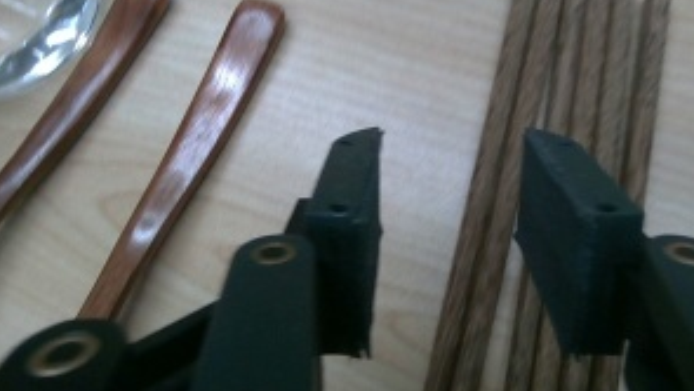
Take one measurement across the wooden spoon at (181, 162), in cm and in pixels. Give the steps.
Actual span ≈ 1.2 cm
Edges: (166, 155), (203, 174)
Span in pixels = sqrt((203 - 166)^2 + (174 - 155)^2) = 42 px
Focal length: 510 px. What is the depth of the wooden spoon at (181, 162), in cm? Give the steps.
Distance = focal length * actual span / span in pixels = 510 * 1.2 / 42 = 14.6 cm
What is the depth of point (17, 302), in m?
0.140
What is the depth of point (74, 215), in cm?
14.7
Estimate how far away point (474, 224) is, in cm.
13.6
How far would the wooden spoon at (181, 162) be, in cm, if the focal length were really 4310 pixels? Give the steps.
Distance = focal length * actual span / span in pixels = 4310 * 1.2 / 42 = 123.1 cm
